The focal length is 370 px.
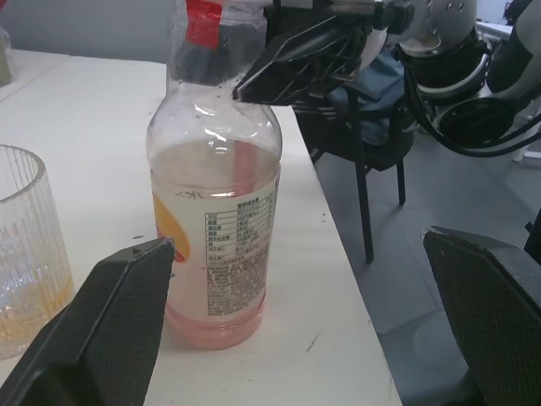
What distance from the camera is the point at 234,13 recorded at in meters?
0.136

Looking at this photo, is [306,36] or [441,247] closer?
[441,247]

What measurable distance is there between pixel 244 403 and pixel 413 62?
289mm

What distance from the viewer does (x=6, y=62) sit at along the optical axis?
51.5 cm

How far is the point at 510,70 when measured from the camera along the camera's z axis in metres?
0.293

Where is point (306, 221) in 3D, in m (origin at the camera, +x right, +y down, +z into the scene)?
(0.031, 0.017, 0.328)

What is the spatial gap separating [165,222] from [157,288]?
0.089 metres

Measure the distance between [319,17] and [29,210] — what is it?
15.5 cm

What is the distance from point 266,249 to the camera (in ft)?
0.645

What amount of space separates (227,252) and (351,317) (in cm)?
11.1

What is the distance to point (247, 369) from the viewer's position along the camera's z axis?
201 mm

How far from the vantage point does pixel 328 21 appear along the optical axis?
154 mm

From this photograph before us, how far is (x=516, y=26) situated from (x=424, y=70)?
68 millimetres

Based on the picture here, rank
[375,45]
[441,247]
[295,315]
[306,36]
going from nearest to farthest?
[441,247] < [306,36] < [375,45] < [295,315]

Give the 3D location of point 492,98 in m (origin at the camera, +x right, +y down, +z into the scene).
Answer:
(0.185, -0.087, 0.309)

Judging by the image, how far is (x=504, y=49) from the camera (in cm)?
29.3

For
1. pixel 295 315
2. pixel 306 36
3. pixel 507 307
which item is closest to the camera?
pixel 507 307

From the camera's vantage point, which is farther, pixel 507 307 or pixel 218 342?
pixel 218 342

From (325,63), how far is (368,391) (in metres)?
0.169

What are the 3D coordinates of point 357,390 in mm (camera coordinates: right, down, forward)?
(47, 102, 198)

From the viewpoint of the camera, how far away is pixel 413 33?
0.925 ft

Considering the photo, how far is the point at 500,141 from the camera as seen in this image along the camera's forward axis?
32.3cm

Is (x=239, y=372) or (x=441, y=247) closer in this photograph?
(x=441, y=247)
